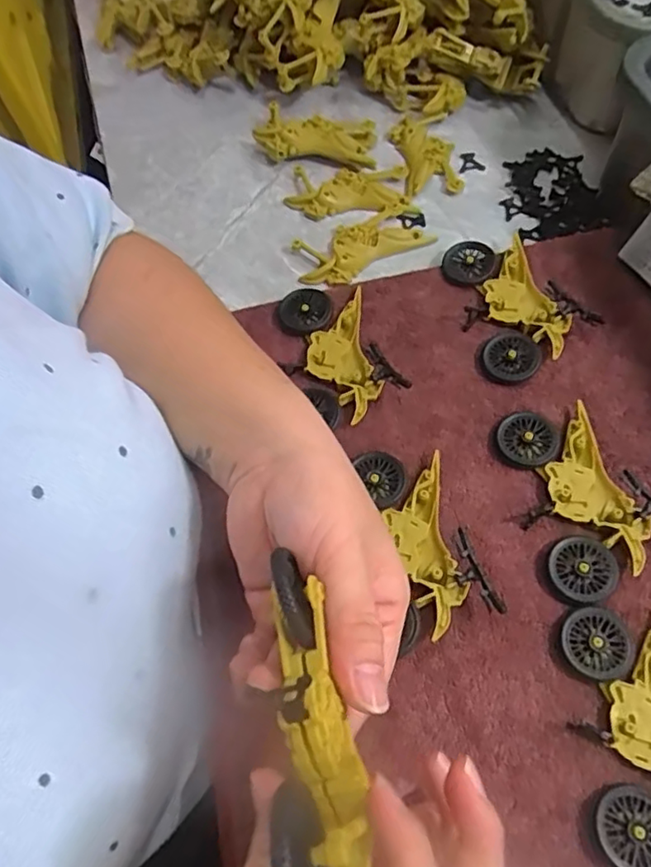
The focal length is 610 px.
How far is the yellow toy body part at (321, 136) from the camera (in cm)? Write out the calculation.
Endpoints: (252, 136), (375, 161)
Physical size ≈ 10.4 cm
Size in pixels = √((375 − 252)² + (161 − 136)²) = 126 px
Distance from the camera = focal length × physical size ÷ size in pixels = 610 × 10.4 ÷ 126 = 50.3 cm
